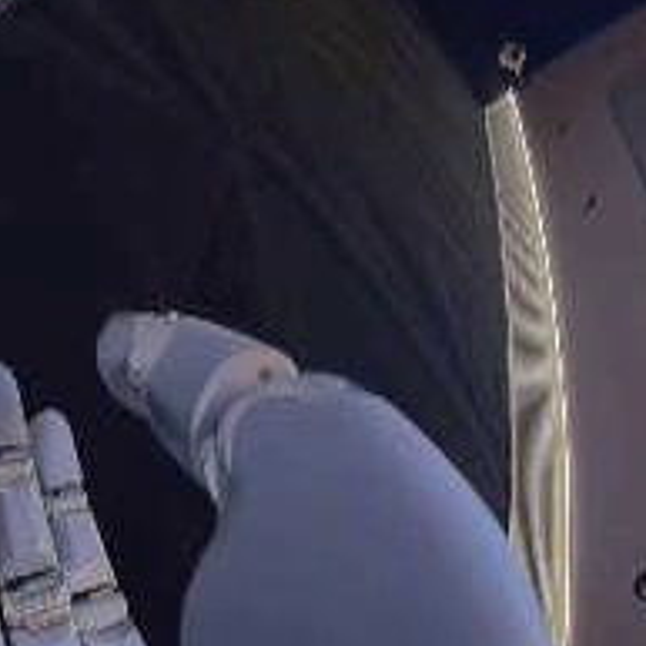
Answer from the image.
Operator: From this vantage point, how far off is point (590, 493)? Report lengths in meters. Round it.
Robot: Looks like 1.71 meters.
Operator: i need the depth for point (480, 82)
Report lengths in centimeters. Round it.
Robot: 284 centimeters, roughly.
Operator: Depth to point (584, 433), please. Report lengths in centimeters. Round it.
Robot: Roughly 183 centimeters from the viewpoint.
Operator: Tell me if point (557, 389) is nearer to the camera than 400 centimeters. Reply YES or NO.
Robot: YES
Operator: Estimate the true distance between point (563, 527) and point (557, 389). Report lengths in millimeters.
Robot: approx 501 millimeters
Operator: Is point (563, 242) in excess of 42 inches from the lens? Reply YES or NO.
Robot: YES
